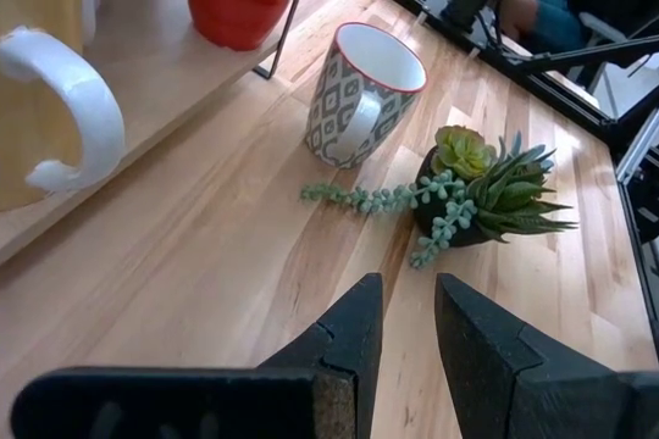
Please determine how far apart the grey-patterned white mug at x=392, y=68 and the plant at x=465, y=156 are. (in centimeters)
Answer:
10.2 centimeters.
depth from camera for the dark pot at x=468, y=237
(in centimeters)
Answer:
33.6 centimeters.
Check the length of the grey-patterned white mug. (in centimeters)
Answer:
12.5 centimeters.
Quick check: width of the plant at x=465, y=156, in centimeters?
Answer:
5.3 centimeters.
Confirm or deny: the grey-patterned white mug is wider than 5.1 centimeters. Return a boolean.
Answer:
True
